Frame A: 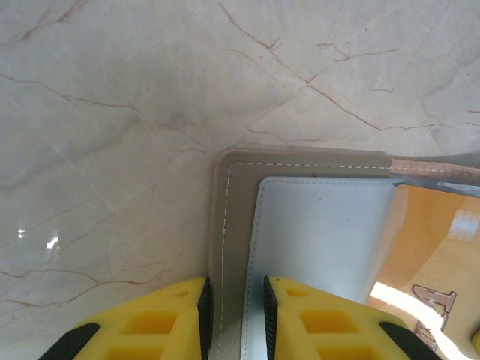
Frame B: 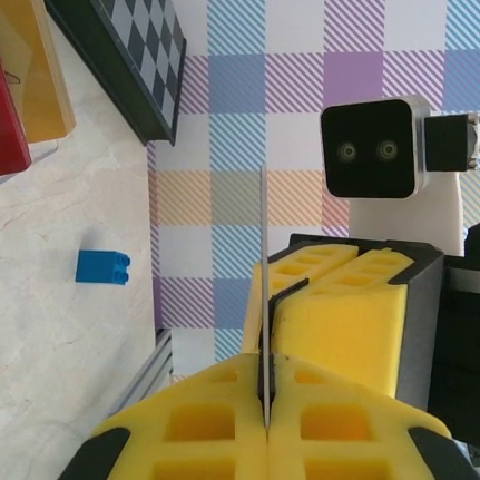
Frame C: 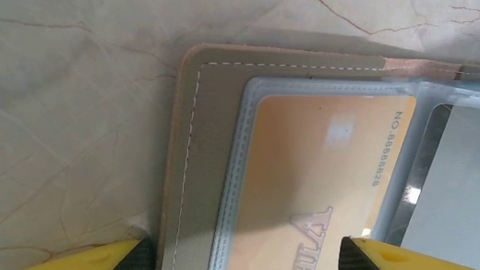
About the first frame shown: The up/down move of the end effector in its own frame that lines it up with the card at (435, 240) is 12 mm up.
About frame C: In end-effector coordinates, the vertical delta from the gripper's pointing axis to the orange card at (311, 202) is 6 mm up.
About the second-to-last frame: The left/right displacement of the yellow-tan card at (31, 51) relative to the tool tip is 127 mm to the left.
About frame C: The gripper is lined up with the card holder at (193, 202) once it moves 13 mm to the left and 16 mm up.
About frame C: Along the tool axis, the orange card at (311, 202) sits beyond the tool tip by 15 mm.
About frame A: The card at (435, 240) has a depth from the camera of 97 mm.
